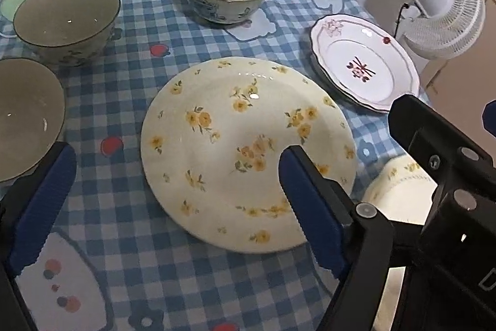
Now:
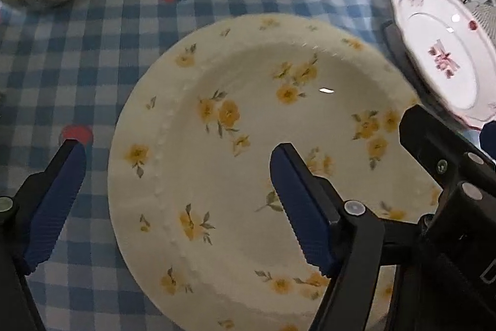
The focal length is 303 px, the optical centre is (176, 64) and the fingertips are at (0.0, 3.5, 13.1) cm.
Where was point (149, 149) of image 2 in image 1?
[163, 139]
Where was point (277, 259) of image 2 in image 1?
[248, 200]
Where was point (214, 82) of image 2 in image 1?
[194, 101]
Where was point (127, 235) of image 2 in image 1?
[157, 184]
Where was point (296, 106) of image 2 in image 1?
[246, 112]
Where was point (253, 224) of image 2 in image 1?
[230, 180]
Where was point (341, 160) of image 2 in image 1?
[280, 140]
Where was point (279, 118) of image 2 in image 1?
[236, 120]
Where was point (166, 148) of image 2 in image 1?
[172, 139]
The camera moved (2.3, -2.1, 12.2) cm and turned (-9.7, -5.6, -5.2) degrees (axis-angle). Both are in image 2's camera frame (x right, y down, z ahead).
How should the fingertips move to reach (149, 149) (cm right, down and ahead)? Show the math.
Same point in image 1: (163, 139)
Lens distortion: small
Corrected for the turn = (163, 139) rotated by (9.7, 5.6, 5.2) degrees = (188, 86)
Disparity in y = 86 − 149 = -63 px
Pixels from centre = 86 − 64 = 22 px
Depth = (focal length × move down − pixels from centre × move ahead) ÷ disparity = (303 × (-2.1) − 22 × 12.2) ÷ (-63) = (-636.3 − 268.4) ÷ (-63) = -904.7 ÷ (-63) = 14.4 cm
Right of the camera ≈ -1.3 cm
Down from the camera ≈ 4.2 cm
From the fingertips = (right, down, depth) − fingertips = (-1.3, 4.2, 14.4) − (0.0, 3.5, 13.1) = (-1.3, 0.7, 1.3) cm
Between the fingers? maybe
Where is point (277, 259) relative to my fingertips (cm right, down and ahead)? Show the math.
Same point in image 1: (248, 200)
Lens distortion: too large to triangulate
Estimated depth ≈ 13.4 cm
Right of the camera ≈ 5.5 cm
Down from the camera ≈ 10.7 cm
From the fingertips = (right, down, depth) − fingertips = (5.5, 10.7, 13.4) − (0.0, 3.5, 13.1) = (5.5, 7.2, 0.3) cm
Between the fingers? no
